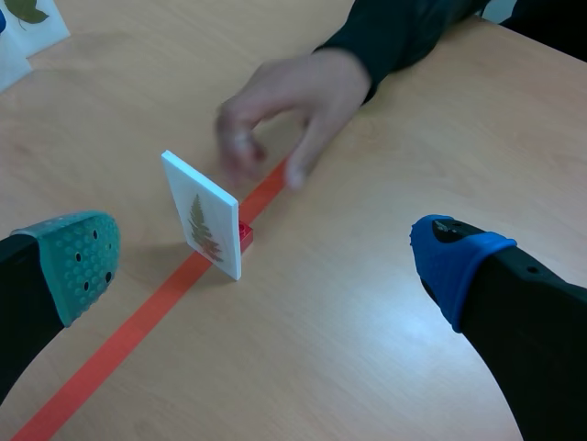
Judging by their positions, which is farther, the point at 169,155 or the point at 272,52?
the point at 272,52

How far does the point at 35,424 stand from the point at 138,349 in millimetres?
78

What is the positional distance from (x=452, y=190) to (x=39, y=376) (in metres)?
0.384

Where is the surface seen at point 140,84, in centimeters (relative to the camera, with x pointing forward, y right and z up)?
(40.7, -18.1, 15.4)

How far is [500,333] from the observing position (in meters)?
0.080

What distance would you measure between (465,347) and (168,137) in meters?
0.339

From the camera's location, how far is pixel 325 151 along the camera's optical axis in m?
0.372

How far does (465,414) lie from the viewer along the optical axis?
0.261m

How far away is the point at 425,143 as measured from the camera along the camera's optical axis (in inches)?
15.09

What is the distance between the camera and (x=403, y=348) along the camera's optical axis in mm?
282

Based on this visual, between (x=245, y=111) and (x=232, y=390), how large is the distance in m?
0.204

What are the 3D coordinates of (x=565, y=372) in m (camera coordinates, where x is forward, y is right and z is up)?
(0.063, 0.047, -0.027)

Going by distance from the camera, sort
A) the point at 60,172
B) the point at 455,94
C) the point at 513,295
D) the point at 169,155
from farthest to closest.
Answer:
the point at 455,94 → the point at 60,172 → the point at 169,155 → the point at 513,295

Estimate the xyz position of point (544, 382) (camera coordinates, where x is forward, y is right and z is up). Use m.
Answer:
(0.068, 0.047, -0.031)

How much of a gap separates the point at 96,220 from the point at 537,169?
16.30 inches

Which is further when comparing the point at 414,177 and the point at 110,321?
the point at 414,177

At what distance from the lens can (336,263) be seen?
1.030 ft

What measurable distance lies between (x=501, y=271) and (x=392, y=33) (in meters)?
0.297

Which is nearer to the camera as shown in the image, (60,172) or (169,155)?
(169,155)

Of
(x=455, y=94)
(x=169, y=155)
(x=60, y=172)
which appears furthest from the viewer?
(x=455, y=94)

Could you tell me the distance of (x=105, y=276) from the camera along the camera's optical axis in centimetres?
10.6

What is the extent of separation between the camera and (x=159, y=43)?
44.2 cm

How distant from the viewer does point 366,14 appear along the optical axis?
313mm
